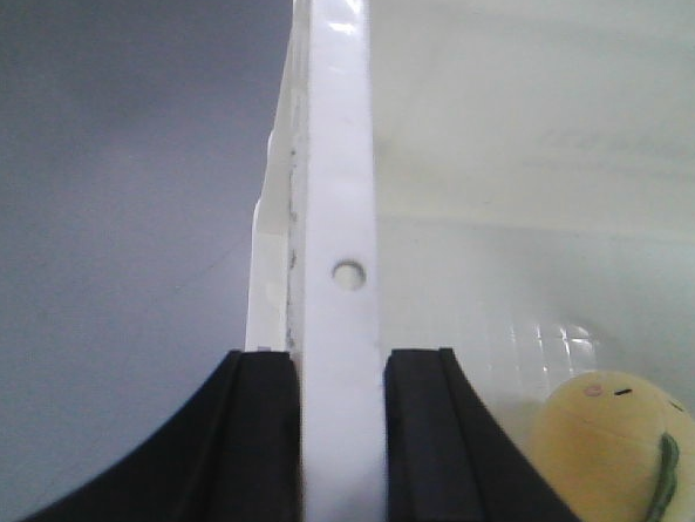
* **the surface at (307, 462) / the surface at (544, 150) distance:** 26.4 centimetres
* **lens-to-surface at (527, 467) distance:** 7.7 centimetres
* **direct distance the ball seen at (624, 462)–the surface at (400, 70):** 19.3 centimetres
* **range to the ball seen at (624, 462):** 25.7 centimetres
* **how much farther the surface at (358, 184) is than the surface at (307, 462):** 2.2 centimetres
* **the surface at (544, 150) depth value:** 30.7 centimetres
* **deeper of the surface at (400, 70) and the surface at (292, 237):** The surface at (400, 70)
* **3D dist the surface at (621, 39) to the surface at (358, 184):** 18.7 centimetres
